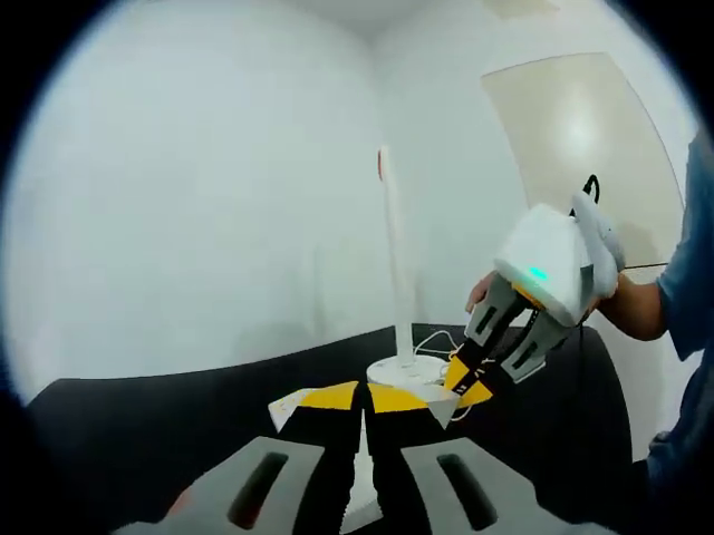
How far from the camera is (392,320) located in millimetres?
834

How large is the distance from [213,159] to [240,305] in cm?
37.4

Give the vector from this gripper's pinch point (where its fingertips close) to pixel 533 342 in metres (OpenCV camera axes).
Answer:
(0.130, 0.002, 0.016)

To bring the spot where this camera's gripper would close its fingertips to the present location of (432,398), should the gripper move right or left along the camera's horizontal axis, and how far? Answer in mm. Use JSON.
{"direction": "right", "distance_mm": 55}

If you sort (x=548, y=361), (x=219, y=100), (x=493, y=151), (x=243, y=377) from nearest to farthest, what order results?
(x=548, y=361), (x=243, y=377), (x=219, y=100), (x=493, y=151)

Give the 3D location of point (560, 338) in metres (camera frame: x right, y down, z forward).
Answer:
(0.141, 0.046, 0.122)

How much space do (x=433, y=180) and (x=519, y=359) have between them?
74.2 centimetres

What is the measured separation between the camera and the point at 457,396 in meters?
0.17

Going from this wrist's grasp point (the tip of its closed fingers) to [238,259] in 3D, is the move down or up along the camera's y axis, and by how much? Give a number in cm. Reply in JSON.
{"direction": "up", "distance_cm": 8.6}

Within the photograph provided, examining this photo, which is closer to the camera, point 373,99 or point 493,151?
point 493,151

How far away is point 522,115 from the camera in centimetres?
49.3

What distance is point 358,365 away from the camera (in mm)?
454

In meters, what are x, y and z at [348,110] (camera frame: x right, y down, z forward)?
(-0.066, -0.649, 0.773)

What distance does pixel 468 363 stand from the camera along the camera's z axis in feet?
0.58

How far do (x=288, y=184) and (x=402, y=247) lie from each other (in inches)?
15.68

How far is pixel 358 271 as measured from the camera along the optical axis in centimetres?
74.7

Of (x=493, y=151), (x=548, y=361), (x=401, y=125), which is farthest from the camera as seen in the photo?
(x=401, y=125)

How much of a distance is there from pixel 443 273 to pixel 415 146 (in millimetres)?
493

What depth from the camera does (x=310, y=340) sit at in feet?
2.01

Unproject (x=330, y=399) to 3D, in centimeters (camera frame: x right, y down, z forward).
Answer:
(-1.4, 5.1, 8.6)

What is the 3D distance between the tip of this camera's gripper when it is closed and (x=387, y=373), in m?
0.27

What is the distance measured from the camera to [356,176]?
2.535 ft

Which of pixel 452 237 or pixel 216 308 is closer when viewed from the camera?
pixel 216 308

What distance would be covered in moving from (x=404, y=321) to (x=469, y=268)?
0.41 meters

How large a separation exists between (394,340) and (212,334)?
45.9 centimetres

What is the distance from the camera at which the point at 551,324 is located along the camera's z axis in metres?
0.13
